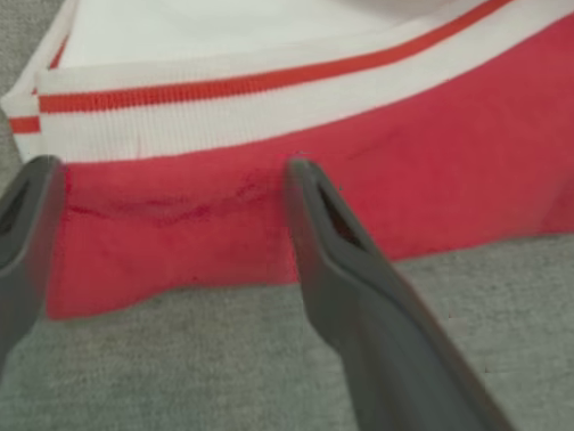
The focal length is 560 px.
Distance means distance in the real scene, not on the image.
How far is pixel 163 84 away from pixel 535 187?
0.295 feet

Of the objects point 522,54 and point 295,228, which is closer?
point 295,228

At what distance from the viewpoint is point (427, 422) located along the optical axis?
0.229ft

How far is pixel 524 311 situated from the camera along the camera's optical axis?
0.156 m

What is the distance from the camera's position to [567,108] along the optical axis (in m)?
0.151

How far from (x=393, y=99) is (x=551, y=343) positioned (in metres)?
0.075

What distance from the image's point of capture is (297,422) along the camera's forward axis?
5.09 inches

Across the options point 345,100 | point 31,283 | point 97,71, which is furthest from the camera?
point 345,100

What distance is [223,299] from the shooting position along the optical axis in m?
0.126

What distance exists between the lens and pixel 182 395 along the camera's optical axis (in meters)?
0.120

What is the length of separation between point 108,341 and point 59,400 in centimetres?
1.5

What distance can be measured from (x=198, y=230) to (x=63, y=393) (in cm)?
4.3

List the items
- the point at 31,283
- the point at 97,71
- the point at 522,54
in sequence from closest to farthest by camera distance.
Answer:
the point at 31,283 → the point at 97,71 → the point at 522,54

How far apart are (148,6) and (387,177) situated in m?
0.065

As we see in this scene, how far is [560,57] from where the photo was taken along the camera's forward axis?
156 mm

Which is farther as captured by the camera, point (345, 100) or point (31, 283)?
point (345, 100)

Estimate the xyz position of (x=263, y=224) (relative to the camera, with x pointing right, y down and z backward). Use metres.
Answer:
(-0.005, 0.002, -0.120)

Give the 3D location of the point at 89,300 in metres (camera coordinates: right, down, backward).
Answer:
(-0.039, 0.017, -0.108)

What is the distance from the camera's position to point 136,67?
105 millimetres

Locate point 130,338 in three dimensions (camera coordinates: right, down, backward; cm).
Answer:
(-3.3, 2.6, -11.7)

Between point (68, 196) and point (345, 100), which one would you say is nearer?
point (68, 196)

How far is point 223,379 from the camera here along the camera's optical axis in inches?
4.86
